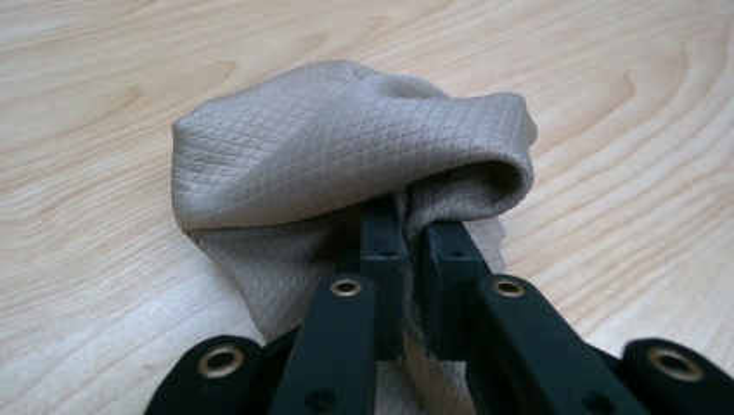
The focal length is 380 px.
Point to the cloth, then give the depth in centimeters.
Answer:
[347, 146], 8.6 centimeters

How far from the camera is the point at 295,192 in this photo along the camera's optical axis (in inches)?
3.53

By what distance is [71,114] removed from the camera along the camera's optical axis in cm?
15.3

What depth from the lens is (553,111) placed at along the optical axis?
182 millimetres

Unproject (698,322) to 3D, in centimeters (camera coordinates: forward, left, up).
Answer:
(13.4, -11.9, -4.1)

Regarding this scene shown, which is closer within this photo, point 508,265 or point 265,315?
point 265,315

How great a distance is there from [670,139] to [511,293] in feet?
0.555

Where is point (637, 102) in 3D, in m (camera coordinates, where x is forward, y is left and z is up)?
(0.191, -0.139, 0.054)

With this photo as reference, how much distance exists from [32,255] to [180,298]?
5.2 centimetres

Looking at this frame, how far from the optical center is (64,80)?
0.162 meters

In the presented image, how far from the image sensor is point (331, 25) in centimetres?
19.9

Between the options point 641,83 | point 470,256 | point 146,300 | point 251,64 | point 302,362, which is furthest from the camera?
point 641,83

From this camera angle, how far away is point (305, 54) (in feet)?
0.609

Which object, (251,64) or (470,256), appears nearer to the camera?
(470,256)

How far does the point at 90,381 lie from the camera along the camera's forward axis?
0.350 ft

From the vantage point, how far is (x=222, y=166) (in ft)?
0.334

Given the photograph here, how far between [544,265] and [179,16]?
20.8 centimetres

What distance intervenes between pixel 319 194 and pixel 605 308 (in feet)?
0.370
